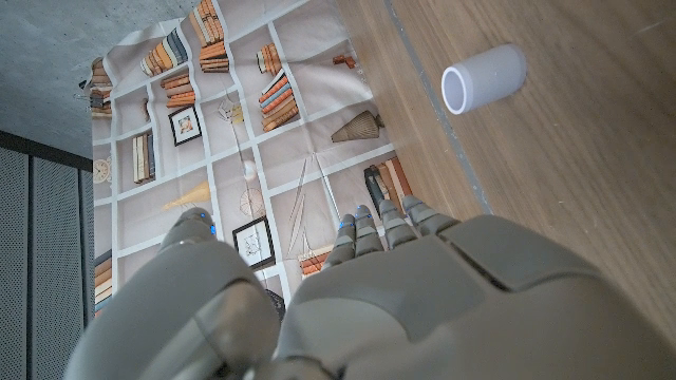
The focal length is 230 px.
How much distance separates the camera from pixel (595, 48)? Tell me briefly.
Estimated at 0.121 m.
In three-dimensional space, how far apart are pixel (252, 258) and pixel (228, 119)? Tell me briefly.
Looks like 0.376 m.
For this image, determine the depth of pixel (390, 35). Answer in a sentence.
It's 0.370 m away.
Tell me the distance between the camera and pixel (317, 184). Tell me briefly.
Approximately 0.581 m.
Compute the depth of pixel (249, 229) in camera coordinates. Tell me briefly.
Looks like 0.584 m.
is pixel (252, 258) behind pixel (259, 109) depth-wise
No
